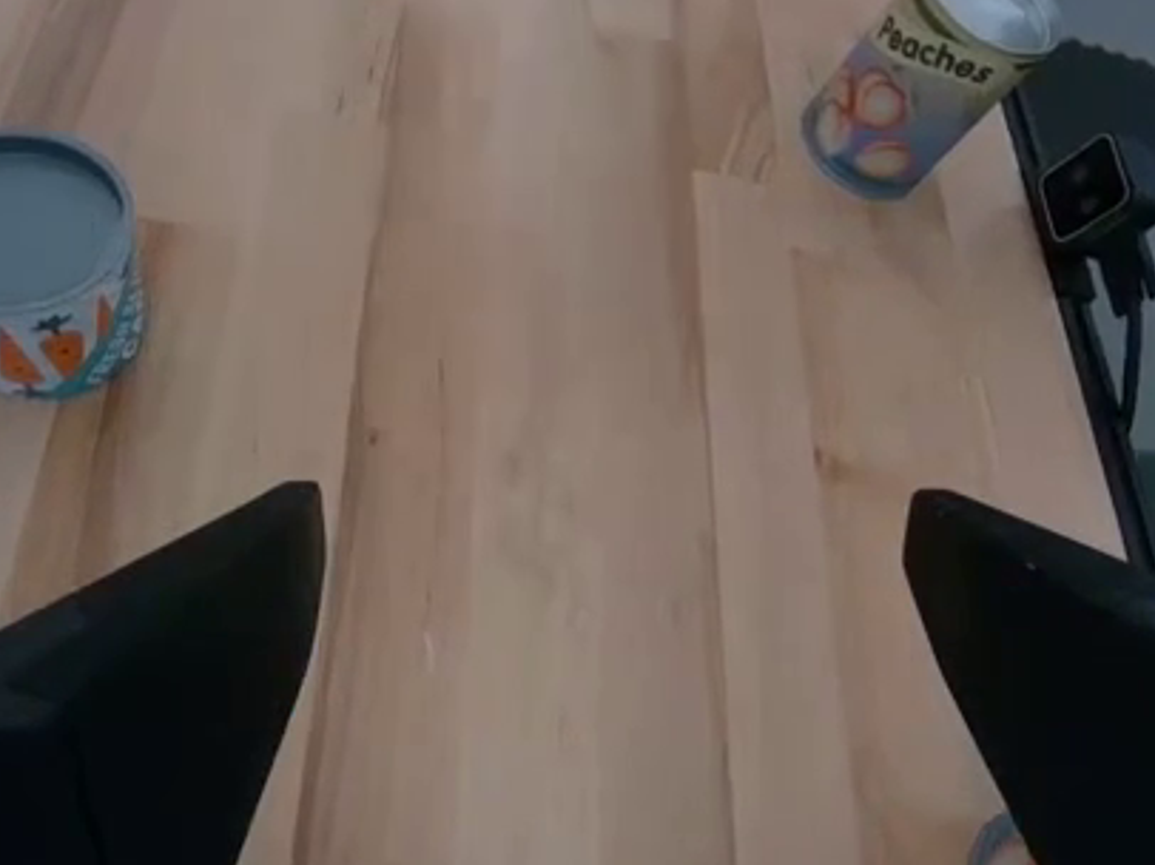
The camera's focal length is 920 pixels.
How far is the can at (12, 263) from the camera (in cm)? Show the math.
True size ≈ 8.0 cm
Endpoints: (12, 132), (12, 394)
Size in pixels = 394 - 132 = 262 px
Depth = focal length · true size / size in pixels = 920 · 8.0 / 262 = 28.1 cm
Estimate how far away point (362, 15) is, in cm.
40.8
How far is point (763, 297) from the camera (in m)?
0.41
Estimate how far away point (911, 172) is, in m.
0.44
